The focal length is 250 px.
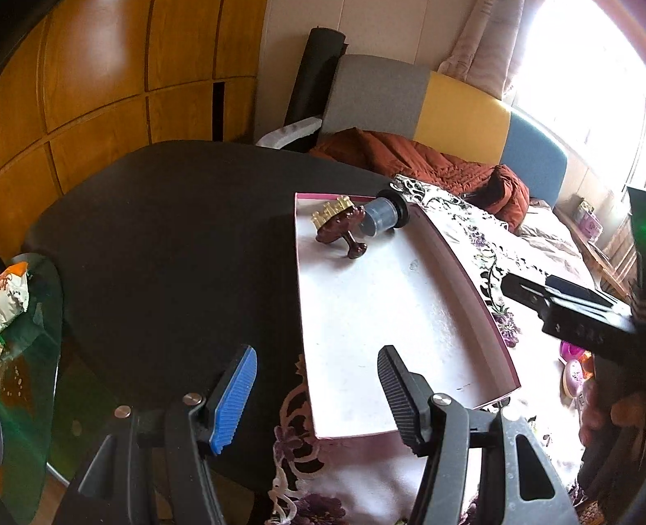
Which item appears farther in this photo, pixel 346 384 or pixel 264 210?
pixel 264 210

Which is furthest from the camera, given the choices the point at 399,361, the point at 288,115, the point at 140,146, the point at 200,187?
the point at 288,115

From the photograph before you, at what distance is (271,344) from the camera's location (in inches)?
7.81

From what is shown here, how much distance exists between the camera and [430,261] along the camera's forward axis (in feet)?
1.004

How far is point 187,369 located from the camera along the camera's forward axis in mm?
166

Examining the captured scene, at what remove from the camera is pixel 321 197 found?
341mm

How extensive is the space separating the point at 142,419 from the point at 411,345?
0.212 metres

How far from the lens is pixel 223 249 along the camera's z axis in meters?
0.273

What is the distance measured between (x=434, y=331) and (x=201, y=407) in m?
0.221

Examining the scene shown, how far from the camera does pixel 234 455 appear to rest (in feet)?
0.414

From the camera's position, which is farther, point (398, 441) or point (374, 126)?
point (374, 126)

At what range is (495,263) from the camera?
34.6cm

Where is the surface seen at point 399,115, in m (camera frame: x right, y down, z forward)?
(0.301, -0.587, 0.846)

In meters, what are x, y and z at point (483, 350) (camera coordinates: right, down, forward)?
(0.166, 0.087, 0.209)

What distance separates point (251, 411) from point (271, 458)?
3.8 cm

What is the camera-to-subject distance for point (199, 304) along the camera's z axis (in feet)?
0.702

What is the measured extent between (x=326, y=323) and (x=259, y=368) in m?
0.071

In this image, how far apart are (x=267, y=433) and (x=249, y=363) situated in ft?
0.288

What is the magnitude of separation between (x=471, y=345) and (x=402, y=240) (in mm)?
168

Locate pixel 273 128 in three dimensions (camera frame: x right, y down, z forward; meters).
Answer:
(-0.276, -0.773, 1.288)

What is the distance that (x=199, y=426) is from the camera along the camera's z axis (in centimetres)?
6.0

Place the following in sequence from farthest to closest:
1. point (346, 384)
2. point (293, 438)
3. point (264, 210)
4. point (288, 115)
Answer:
1. point (288, 115)
2. point (264, 210)
3. point (346, 384)
4. point (293, 438)

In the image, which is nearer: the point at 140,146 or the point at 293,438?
the point at 293,438
